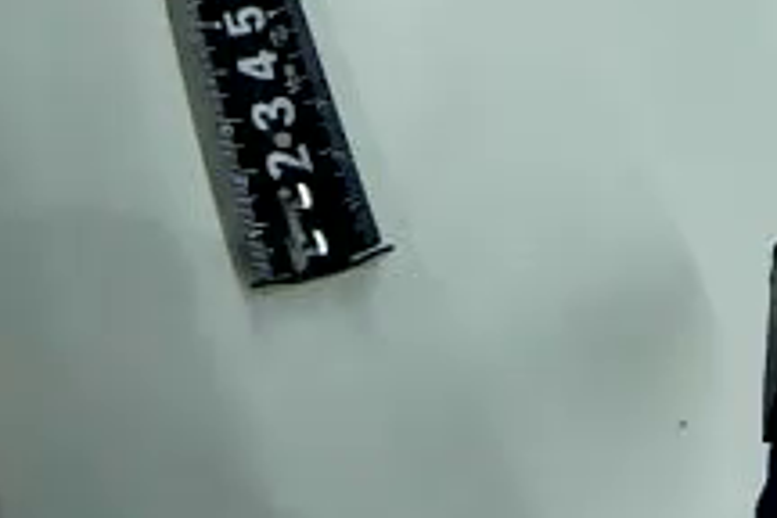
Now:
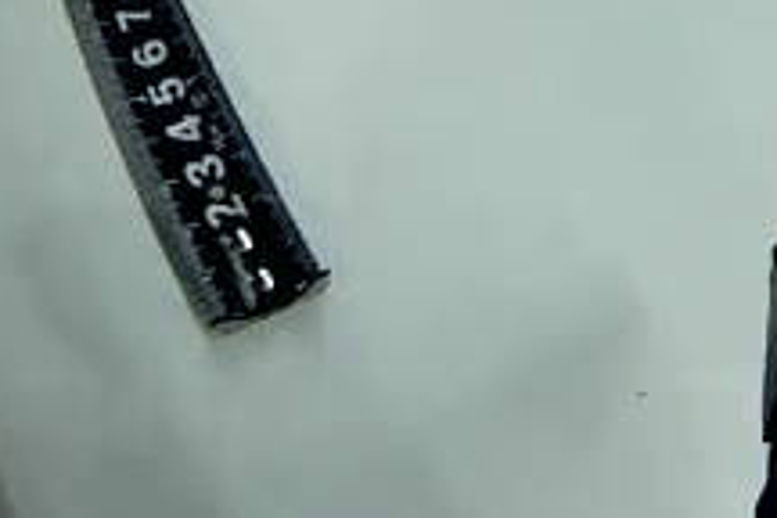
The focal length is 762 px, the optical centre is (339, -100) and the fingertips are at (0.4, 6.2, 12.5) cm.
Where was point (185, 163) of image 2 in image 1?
[252, 103]
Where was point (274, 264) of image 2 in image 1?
[331, 227]
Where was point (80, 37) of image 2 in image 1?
out of view
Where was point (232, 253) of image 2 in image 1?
[288, 208]
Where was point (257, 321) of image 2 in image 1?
[303, 286]
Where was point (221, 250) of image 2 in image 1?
[277, 203]
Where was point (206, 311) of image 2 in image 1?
[250, 269]
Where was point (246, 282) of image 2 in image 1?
[298, 242]
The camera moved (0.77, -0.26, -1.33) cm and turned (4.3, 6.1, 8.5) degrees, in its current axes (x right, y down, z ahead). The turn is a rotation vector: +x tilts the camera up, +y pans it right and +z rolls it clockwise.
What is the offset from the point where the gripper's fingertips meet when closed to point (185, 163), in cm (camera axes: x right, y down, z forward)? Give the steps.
Match in image 1: (252, 103)
Lens distortion: too large to triangulate
Estimated depth ~ 14.6 cm
Right of the camera ~ -3.1 cm
Down from the camera ~ 5.3 cm
From the fingertips = (right, down, depth) - fingertips = (-3.1, 5.3, 14.6) - (0.4, 6.2, 12.5) = (-3.5, -0.9, 2.1) cm
Between the fingers? no
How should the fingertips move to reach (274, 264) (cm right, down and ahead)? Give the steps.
Match in image 1: (331, 227)
Lens distortion: too large to triangulate
Estimated depth ~ 13.4 cm
Right of the camera ~ -1.3 cm
Down from the camera ~ 7.0 cm
From the fingertips = (right, down, depth) - fingertips = (-1.3, 7.0, 13.4) - (0.4, 6.2, 12.5) = (-1.7, 0.8, 0.9) cm
Between the fingers? maybe
